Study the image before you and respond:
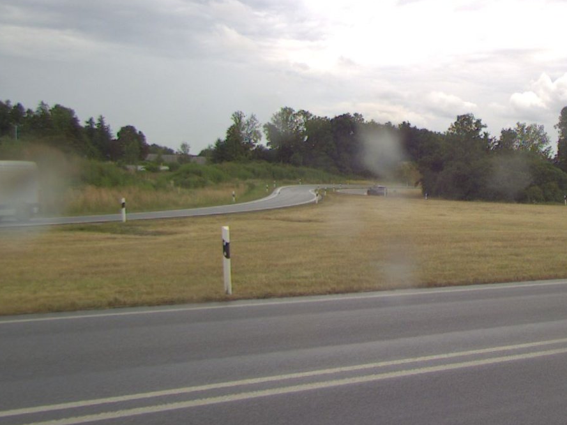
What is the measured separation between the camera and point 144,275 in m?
12.4

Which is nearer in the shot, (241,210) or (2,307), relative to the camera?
(2,307)

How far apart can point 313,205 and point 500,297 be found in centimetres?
3705

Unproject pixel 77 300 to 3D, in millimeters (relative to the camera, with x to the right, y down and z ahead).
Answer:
(-2730, 1162, 9419)

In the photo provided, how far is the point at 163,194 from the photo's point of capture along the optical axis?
52054mm

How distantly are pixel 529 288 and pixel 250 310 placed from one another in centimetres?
475

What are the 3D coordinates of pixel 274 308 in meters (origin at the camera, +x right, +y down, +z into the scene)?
(-0.10, 1.26, 8.81)

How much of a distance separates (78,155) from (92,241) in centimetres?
3392

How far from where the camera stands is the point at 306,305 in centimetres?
890

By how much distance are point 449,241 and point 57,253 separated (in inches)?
428

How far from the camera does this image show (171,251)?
1629 centimetres

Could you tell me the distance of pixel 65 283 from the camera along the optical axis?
11.4 metres

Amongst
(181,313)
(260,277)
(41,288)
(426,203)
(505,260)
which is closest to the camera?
(181,313)

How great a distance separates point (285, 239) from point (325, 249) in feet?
11.4

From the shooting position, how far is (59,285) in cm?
1126

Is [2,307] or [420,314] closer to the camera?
[420,314]

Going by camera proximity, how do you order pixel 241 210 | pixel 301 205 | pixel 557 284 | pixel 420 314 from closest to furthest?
pixel 420 314, pixel 557 284, pixel 241 210, pixel 301 205

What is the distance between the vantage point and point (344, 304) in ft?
29.1

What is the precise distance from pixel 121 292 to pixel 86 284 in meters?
1.08

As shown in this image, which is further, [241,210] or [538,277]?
[241,210]

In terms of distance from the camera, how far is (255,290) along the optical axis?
995 centimetres

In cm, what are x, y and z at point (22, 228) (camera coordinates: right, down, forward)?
(-877, 54, 2418)

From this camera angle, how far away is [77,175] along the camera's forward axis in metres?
48.7
